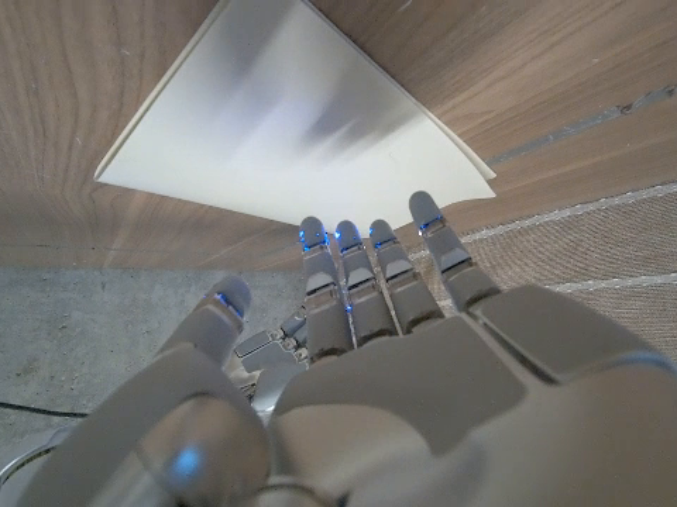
depth of the spot at pixel (356, 124)
(in metres) Tell me briefly.
About 0.223 m.

Which one is farther, camera-wise: the spot at pixel (615, 35) or the spot at pixel (103, 195)? Tell me briefly.
The spot at pixel (103, 195) lies farther out.

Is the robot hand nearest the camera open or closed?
It is open, with its fingers extended and its thumb held apart from them.

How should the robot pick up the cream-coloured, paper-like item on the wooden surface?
Slide a fingertip under one edge and pinch it gently against the thumb so that it doesn't crease.

Which one is closer to the lens, the spot at pixel (210, 45) or the spot at (298, 119), in this image? Tell me briefly.
The spot at pixel (210, 45) sits closer.

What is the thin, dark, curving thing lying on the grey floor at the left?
A black cable

